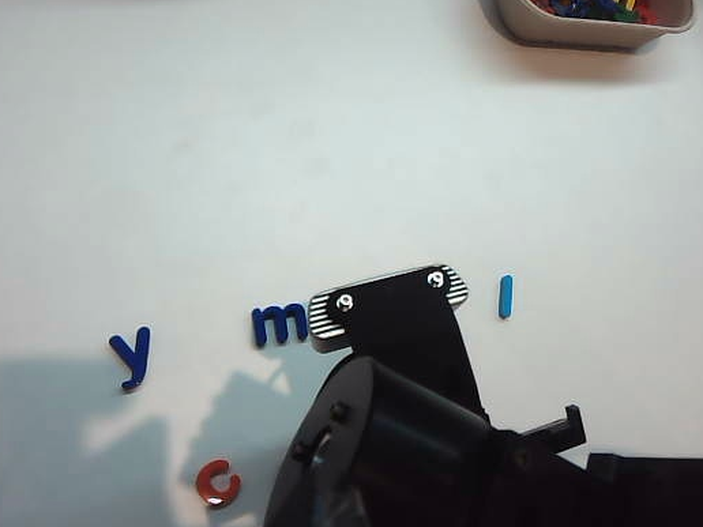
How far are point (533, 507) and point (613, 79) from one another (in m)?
0.489

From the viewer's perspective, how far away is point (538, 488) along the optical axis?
0.155m

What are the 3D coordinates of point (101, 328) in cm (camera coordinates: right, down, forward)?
(-14.7, 3.8, 37.7)

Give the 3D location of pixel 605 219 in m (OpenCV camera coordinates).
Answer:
(0.206, -0.035, 0.493)

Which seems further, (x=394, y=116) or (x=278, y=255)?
(x=394, y=116)

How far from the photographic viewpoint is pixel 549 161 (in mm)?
497

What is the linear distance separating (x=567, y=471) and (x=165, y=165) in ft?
1.103

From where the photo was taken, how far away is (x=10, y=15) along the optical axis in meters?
0.422

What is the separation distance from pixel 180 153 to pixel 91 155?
5.4cm

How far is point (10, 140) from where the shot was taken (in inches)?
15.65

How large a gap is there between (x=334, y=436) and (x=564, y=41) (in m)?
0.473

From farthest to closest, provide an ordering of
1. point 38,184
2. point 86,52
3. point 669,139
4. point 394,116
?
point 669,139 > point 394,116 > point 86,52 > point 38,184

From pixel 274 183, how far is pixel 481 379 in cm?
19.8

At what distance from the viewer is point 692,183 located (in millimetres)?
528

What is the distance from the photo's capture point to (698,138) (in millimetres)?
546

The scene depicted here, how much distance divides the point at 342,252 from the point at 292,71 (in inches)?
5.74

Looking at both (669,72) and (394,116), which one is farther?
(669,72)

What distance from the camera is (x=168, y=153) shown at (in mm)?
420

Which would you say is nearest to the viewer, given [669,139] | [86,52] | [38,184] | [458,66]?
[38,184]

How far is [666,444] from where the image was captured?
1.455ft

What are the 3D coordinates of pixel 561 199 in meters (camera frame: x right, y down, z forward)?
(0.169, -0.052, 0.488)

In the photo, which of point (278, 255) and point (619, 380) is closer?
point (278, 255)

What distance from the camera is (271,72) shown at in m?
0.459
